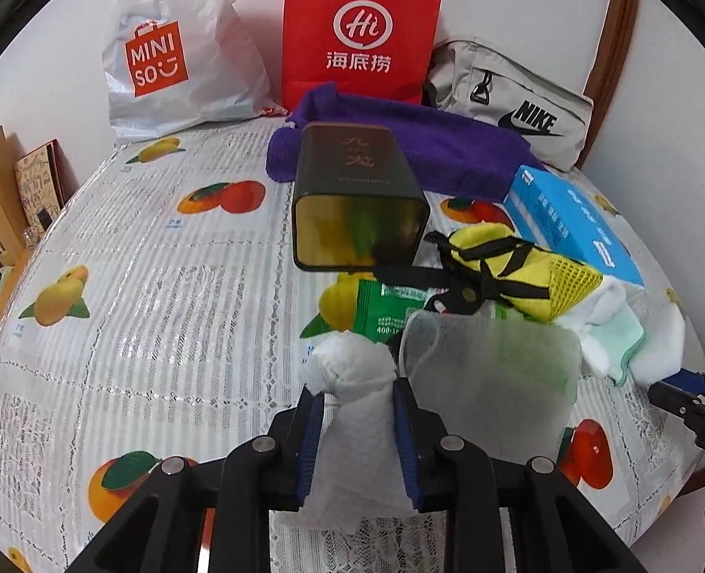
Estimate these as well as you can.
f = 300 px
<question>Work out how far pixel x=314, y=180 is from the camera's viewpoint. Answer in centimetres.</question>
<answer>16.7</answer>
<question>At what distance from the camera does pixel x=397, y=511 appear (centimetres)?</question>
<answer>10.2</answer>
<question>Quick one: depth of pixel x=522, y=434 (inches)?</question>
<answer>4.7</answer>
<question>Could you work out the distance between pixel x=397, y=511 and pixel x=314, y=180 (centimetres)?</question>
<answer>17.4</answer>
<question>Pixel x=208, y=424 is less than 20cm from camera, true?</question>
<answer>Yes.</answer>
